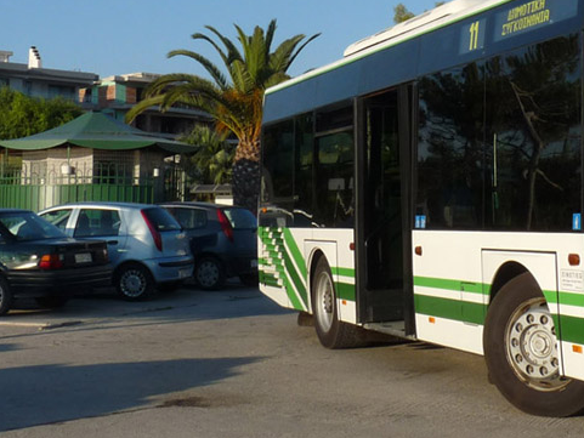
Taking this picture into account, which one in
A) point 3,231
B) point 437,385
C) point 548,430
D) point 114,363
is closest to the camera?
point 548,430

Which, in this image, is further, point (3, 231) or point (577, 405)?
point (3, 231)

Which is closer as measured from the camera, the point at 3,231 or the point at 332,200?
the point at 332,200

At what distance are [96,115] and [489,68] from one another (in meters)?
30.7

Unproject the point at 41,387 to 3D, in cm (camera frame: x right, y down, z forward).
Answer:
(-219, 148, 1187)

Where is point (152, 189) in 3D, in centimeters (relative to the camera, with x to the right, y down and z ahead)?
(-374, -82, 3537)

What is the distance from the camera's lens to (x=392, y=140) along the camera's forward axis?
12288mm

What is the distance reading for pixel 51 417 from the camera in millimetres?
10134

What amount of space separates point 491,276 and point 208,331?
7.40 meters

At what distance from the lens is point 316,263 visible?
14.5 m

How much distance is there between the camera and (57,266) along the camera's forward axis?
19060 millimetres

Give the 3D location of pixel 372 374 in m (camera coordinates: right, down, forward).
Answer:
(0.77, 1.47, 12.22)

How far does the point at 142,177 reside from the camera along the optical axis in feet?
127

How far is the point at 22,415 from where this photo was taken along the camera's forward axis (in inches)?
407

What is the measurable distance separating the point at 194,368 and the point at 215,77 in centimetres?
3083

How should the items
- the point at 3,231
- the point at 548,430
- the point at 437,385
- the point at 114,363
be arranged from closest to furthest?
1. the point at 548,430
2. the point at 437,385
3. the point at 114,363
4. the point at 3,231

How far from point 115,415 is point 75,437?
92 cm

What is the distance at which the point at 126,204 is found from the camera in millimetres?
23033

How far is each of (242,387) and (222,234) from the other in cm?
1279

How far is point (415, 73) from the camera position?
11447 millimetres

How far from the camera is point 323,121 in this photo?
14039 mm

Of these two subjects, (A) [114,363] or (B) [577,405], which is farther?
(A) [114,363]

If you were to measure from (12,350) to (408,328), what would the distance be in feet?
17.5
